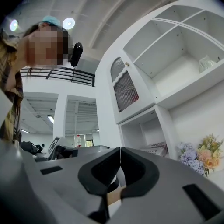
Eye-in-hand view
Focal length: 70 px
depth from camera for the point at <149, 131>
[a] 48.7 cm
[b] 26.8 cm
[a] 48.7 cm
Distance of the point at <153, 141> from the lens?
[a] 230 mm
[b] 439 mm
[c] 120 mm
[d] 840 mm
[b] 439 mm
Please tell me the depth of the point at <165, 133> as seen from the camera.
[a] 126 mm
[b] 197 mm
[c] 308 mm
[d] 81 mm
[b] 197 mm
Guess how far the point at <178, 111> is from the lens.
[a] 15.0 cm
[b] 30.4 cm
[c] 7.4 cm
[b] 30.4 cm
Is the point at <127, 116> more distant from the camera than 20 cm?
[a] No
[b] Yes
[b] Yes
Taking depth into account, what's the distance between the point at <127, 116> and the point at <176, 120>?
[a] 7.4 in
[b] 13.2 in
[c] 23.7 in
[b] 13.2 in
